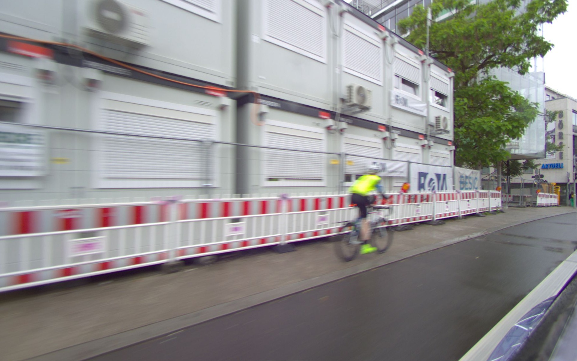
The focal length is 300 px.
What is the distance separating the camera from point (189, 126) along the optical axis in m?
4.96

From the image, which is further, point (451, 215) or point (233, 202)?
point (451, 215)

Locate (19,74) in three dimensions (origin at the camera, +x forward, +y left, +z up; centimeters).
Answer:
(355, 316, 117)

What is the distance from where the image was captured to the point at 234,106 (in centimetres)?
614

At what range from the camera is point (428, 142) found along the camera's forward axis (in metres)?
10.2

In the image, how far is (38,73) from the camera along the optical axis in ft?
12.1

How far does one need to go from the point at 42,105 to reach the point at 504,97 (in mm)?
15954

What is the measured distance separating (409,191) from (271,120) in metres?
5.34

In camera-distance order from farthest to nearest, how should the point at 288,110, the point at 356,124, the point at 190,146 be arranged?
the point at 356,124 → the point at 288,110 → the point at 190,146

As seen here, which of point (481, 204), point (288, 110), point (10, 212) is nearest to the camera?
point (10, 212)

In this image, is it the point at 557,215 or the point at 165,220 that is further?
the point at 557,215

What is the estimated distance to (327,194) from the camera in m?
7.05

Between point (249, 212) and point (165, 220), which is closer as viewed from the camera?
point (165, 220)

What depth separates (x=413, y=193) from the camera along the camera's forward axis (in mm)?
9131

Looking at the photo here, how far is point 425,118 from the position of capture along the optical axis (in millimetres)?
10352

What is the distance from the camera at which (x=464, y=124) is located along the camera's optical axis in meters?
13.9

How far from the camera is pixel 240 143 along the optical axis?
5988 mm

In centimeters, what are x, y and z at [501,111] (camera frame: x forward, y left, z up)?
(1408, -1024, 297)

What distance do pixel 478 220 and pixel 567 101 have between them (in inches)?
1619

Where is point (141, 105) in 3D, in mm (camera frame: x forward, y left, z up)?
(4473, 2143, 1033)

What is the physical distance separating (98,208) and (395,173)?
761cm

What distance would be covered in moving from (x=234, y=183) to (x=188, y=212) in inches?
65.8

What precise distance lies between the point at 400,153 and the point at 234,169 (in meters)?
5.58
